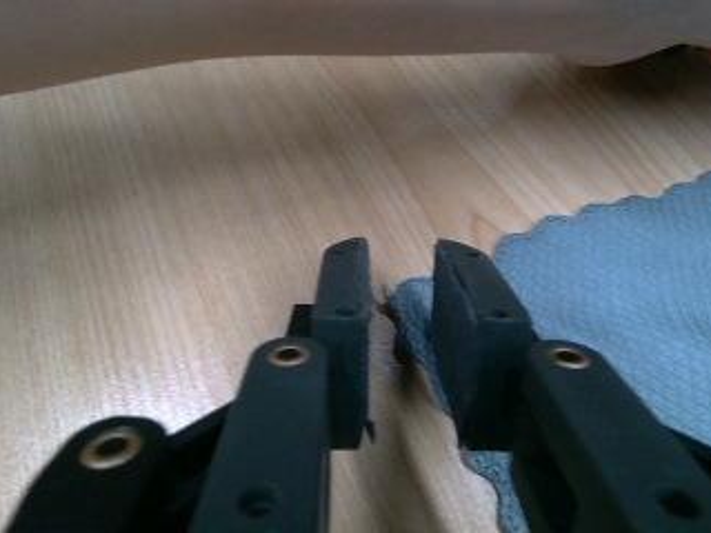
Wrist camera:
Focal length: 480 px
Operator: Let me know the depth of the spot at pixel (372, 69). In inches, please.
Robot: 6.3 inches
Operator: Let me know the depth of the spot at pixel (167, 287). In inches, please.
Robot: 4.6 inches
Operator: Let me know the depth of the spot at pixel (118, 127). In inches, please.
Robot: 5.6 inches
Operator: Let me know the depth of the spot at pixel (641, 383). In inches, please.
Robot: 4.2 inches
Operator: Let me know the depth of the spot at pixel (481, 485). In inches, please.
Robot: 3.8 inches
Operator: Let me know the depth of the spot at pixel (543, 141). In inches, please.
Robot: 5.7 inches
